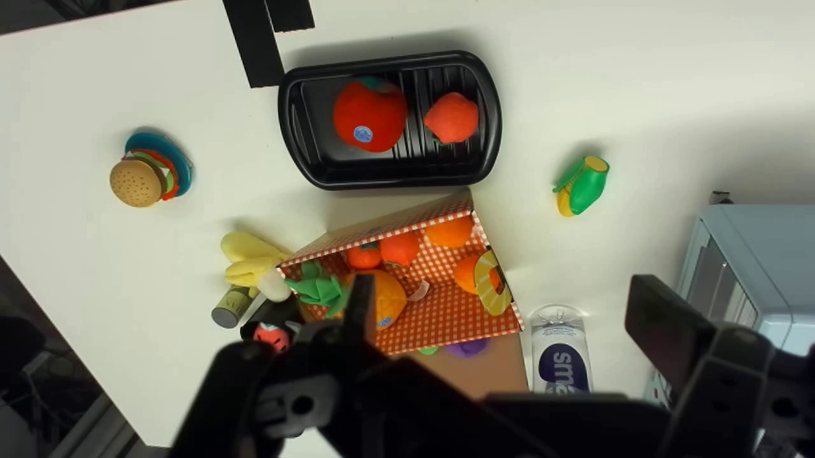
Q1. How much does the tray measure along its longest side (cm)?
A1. 26.4

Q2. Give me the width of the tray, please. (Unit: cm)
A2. 15.1

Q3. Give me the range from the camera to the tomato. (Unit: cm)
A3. 47.8

